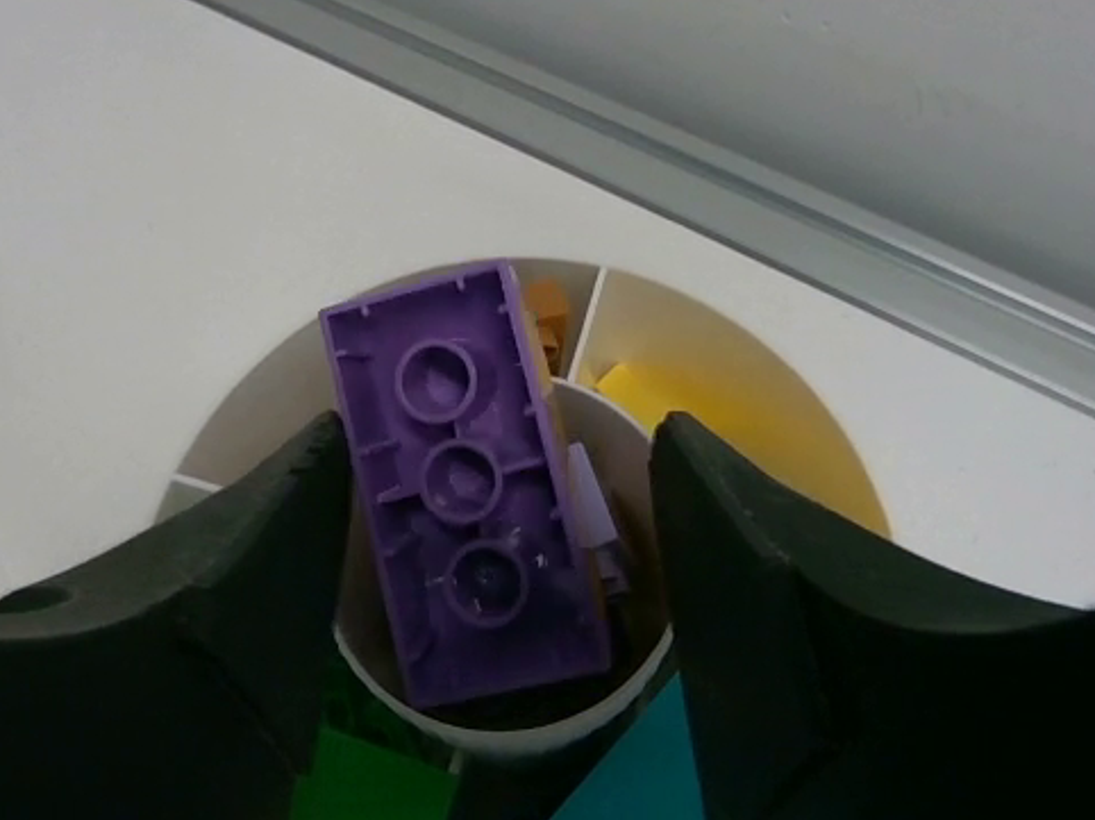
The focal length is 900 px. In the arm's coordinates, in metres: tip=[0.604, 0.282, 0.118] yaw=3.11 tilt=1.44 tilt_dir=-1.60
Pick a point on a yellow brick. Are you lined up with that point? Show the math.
Yellow brick: pixel (650, 394)
Where the gripper would land, going straight down: (501, 439)
Offset right in the image: about 0.034 m
Offset up in the image: about 0.039 m
Image right, in the arm's axes = (cos(yaw), sin(yaw)) = (cos(3.11), sin(3.11)) = (-1.000, 0.032)
Image up, in the arm's axes = (-sin(yaw), cos(yaw)) = (-0.032, -1.000)
Move = offset right * image right + offset up * image up = 0.034 * (-1.000, 0.032) + 0.039 * (-0.032, -1.000) = (-0.035, -0.038) m
Target = tip + move = (0.604, 0.282) + (-0.035, -0.038) = (0.569, 0.244) m
Distance to move = sqrt((-0.035)^2 + (-0.038)^2) = 0.052 m
Lined up (within 0.02 m)? 0.052 >= 0.02, so no
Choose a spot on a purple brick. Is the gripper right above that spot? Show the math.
Purple brick: pixel (464, 484)
Where the gripper would land, going straight down: (501, 439)
Offset right in the image: about -0.006 m
Offset up in the image: about -0.010 m
Image right, in the arm's axes = (cos(yaw), sin(yaw)) = (cos(3.11), sin(3.11)) = (-1.000, 0.032)
Image up, in the arm's axes = (-sin(yaw), cos(yaw)) = (-0.032, -1.000)
Move = offset right * image right + offset up * image up = -0.006 * (-1.000, 0.032) + (-0.010) * (-0.032, -1.000) = (0.006, 0.010) m
Target = tip + move = (0.604, 0.282) + (0.006, 0.010) = (0.610, 0.292) m
Distance to move = sqrt(0.006^2 + 0.010^2) = 0.012 m
Lined up (within 0.02 m)? 0.012 < 0.02, so yes
